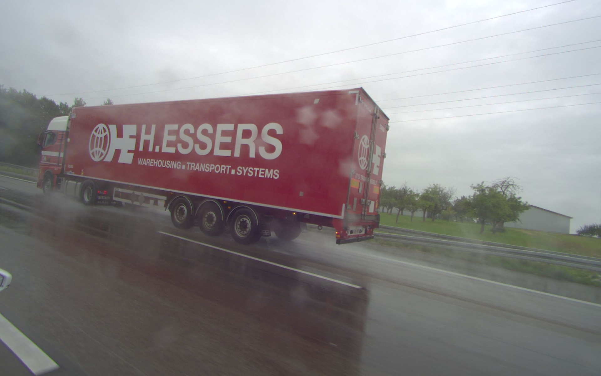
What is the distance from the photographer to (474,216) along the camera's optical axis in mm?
33426

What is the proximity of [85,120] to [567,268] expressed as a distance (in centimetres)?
2017

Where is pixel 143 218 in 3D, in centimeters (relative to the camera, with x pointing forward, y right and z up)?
(1012, -517, -68)

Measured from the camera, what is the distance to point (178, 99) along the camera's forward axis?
10.1 m

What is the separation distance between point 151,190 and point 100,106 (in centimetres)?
503

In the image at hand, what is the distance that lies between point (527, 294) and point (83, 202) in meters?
12.7

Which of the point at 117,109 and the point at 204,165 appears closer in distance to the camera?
the point at 204,165

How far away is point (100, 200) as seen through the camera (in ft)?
40.0

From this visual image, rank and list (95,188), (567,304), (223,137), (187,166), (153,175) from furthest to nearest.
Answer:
(95,188) → (153,175) → (187,166) → (223,137) → (567,304)

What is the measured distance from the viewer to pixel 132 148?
444 inches

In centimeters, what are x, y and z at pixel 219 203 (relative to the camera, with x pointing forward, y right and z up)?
(898, -238, -19)

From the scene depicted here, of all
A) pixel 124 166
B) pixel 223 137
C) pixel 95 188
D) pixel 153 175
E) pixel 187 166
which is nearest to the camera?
pixel 223 137

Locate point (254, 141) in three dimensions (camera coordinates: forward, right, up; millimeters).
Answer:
(8423, -1298, 1451)

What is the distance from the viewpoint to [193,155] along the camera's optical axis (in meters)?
9.65

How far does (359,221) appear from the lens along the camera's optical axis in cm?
680

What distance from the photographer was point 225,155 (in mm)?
8947

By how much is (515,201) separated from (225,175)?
124 ft

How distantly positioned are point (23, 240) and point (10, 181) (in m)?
58.4

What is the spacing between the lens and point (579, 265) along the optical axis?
10158 millimetres

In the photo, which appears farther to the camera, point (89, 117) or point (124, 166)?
point (89, 117)

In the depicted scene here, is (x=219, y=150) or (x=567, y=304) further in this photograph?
(x=219, y=150)

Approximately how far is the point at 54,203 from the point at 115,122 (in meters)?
3.57

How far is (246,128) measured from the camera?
8633 millimetres
